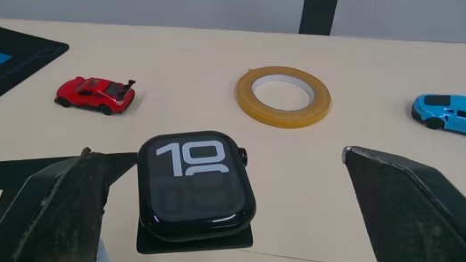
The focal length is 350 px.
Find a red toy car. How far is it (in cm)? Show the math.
Position in the image: (95, 95)
Edges: (56, 91), (133, 98)
Size in the image = √((133 - 56)² + (98 - 91)²) = 77 px
Real size ≈ 10.0 cm
Distance from the camera = focal length × real size / size in the image = 350 × 10.0 / 77 = 45.5 cm
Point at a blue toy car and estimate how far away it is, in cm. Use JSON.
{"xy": [443, 112], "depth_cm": 37.7}
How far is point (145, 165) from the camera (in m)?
0.10
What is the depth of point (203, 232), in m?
0.09
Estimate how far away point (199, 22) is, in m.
0.72
